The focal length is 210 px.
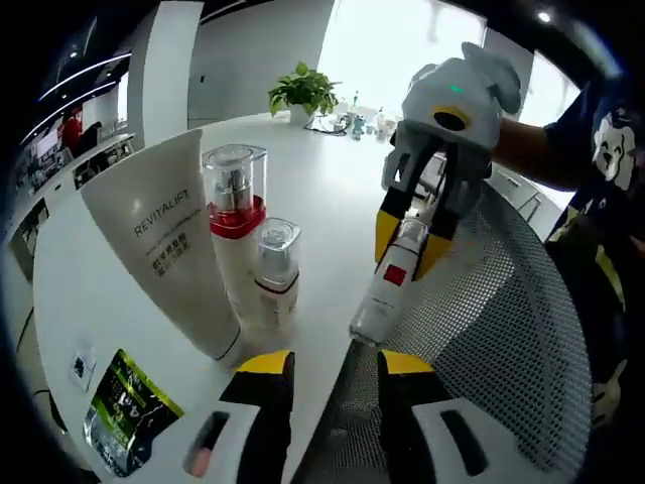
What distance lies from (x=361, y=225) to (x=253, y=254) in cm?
25.8

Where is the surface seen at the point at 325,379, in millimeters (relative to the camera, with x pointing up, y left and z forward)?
(-116, 7, 175)

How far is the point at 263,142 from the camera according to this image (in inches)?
26.59

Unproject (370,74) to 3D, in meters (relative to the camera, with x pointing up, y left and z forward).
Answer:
(1.872, -0.389, 1.579)

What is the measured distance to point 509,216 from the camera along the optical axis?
0.159 m

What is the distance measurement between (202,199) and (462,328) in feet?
0.701

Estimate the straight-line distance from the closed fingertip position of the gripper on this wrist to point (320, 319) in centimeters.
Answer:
10.1

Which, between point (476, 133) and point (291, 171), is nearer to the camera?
point (476, 133)

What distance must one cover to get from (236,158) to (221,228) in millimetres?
43

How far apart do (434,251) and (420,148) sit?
3.47 inches

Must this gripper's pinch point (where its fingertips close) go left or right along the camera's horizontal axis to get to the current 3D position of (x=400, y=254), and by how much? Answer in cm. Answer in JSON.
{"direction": "right", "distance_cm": 5.8}

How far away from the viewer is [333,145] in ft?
2.454

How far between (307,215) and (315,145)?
483 millimetres

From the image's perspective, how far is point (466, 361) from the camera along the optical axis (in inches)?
5.15

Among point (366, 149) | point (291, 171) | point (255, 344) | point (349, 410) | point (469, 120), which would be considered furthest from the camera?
point (366, 149)

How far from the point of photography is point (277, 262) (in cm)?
13.0

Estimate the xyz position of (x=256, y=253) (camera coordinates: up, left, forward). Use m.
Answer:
(0.001, 0.048, 0.129)

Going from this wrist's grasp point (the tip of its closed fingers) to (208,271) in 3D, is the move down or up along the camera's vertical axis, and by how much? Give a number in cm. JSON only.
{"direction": "up", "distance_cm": 4.1}

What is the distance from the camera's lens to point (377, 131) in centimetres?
111.8

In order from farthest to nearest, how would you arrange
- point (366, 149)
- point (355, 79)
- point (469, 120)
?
point (355, 79) → point (366, 149) → point (469, 120)

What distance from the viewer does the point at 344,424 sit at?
146 mm

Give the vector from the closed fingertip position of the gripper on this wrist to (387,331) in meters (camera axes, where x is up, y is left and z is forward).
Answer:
(-0.001, -0.040, 0.011)

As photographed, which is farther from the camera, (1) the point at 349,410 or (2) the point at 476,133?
(1) the point at 349,410

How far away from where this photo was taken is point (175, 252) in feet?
0.261

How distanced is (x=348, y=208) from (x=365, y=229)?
0.218ft

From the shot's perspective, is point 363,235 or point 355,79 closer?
point 363,235

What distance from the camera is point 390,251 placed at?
6.81 inches
